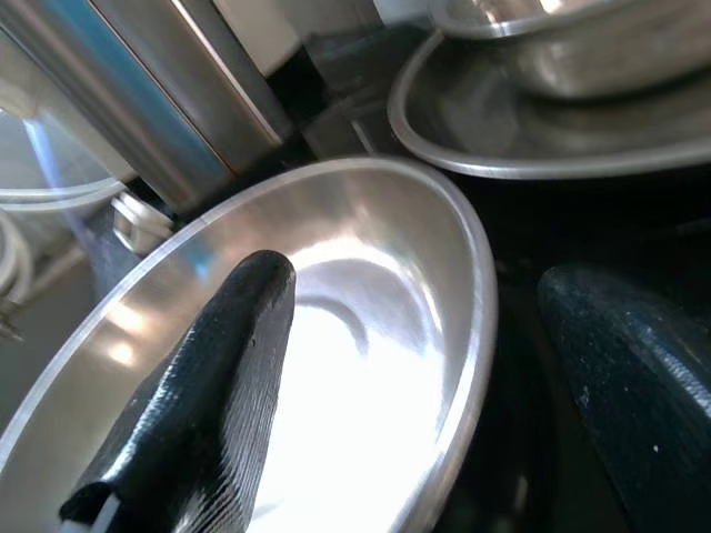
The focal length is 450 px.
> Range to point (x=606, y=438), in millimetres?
I'd say 74 mm.
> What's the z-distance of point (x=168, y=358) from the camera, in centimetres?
Somewhere near 6 cm.
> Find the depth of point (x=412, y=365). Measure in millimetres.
The camera is 136 mm from point (x=412, y=365).
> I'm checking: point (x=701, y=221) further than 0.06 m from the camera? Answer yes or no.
Yes.
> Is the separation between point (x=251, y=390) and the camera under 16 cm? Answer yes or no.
Yes.
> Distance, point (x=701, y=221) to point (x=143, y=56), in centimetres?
About 28 cm.
